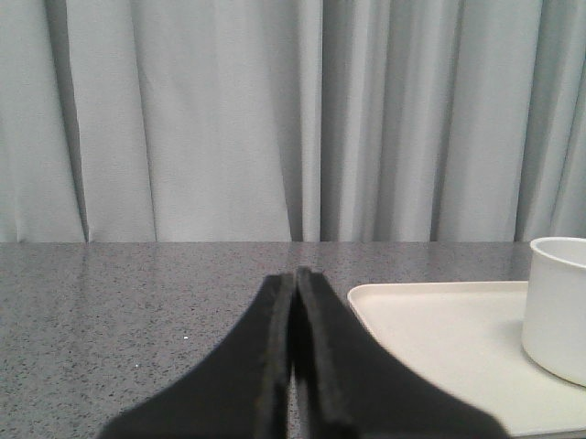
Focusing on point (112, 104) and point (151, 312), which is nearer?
point (151, 312)

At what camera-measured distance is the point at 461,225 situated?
0.717 meters

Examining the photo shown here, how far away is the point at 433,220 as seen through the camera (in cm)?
72.0

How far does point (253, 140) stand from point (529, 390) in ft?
1.413

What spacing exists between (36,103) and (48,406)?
414 mm

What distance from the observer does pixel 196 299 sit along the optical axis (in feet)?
1.462

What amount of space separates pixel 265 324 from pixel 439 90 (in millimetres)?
631

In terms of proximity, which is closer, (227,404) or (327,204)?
(227,404)

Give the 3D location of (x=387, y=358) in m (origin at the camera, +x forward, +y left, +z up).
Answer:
(0.075, -0.016, -0.027)

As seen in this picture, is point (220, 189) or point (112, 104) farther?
point (220, 189)

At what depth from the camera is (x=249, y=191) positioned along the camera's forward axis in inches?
24.87

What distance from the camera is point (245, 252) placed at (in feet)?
1.952

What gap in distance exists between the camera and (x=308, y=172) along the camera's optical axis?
648mm

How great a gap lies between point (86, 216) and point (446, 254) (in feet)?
1.616

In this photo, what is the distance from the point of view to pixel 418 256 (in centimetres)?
60.4

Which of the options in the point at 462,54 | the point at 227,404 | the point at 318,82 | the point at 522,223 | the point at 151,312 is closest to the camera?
the point at 227,404

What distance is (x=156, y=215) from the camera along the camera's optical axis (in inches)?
24.80

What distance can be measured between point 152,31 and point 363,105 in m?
0.301

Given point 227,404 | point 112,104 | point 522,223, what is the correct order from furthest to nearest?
1. point 522,223
2. point 112,104
3. point 227,404

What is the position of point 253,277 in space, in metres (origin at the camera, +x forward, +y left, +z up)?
(0.509, 0.046, -0.089)

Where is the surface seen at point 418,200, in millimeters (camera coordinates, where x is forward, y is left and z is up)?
(679, -189, -2)

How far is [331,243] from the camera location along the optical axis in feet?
2.129

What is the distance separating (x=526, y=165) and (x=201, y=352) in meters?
0.594
